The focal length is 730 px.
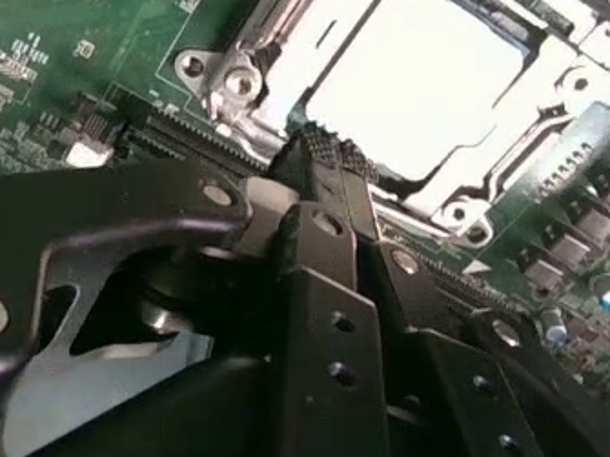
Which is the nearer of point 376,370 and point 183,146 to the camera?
point 376,370

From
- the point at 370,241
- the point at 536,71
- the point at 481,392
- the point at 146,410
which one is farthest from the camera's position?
the point at 536,71

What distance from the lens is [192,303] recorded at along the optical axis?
10.9 cm

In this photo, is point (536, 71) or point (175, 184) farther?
point (536, 71)

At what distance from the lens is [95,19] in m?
0.176

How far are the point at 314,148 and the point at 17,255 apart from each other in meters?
0.080

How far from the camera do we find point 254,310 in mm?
108

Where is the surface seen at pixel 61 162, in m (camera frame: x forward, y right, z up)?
(0.200, -0.069, 0.019)

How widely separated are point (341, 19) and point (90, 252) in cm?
10.3

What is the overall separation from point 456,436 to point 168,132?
0.128 metres

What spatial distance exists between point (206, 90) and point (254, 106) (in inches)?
0.51

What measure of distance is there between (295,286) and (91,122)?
104mm

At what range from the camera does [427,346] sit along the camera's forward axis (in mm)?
99

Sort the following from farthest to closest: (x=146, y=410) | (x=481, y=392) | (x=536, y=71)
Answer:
1. (x=536, y=71)
2. (x=481, y=392)
3. (x=146, y=410)

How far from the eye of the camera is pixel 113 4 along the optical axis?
0.572 feet

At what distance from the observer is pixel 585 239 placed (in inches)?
8.20

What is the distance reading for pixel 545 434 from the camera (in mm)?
104

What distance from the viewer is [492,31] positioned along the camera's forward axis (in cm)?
17.1

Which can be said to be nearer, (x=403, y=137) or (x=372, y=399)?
(x=372, y=399)

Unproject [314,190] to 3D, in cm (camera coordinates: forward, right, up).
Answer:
(13.5, 0.2, 0.7)

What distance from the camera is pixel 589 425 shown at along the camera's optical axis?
10.5 centimetres

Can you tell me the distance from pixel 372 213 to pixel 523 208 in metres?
0.085

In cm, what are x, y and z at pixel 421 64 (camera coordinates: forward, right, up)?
(17.5, 2.8, 4.0)
